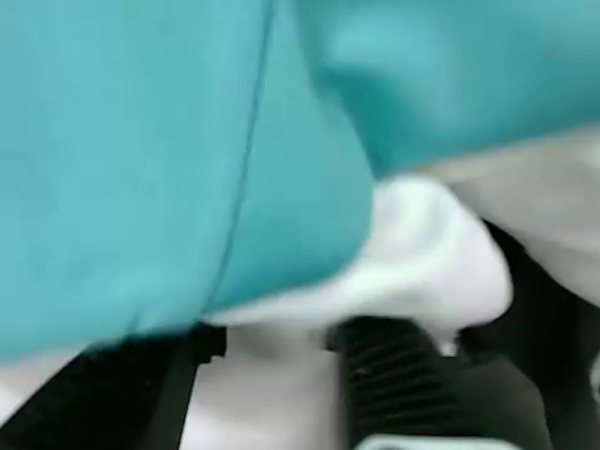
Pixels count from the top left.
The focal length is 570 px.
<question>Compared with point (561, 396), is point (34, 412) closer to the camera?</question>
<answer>yes</answer>
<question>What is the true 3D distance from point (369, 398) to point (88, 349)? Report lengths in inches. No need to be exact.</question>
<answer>Taking depth into account, point (369, 398) and point (88, 349) are 2 inches apart.</answer>
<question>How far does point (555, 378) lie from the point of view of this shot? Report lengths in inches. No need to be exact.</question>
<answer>The depth of point (555, 378) is 6 inches.</answer>
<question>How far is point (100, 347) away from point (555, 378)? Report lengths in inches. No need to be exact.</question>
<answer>In the real scene, point (100, 347) and point (555, 378) are separated by 5 inches, point to point.</answer>
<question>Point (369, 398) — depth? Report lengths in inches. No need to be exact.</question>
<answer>The estimated depth of point (369, 398) from the camera is 4 inches.</answer>
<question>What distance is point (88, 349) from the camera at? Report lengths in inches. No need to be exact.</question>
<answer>Looking through the camera, point (88, 349) is about 4 inches away.</answer>
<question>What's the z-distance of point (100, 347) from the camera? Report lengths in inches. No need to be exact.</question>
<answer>Point (100, 347) appears at a camera distance of 4 inches.</answer>
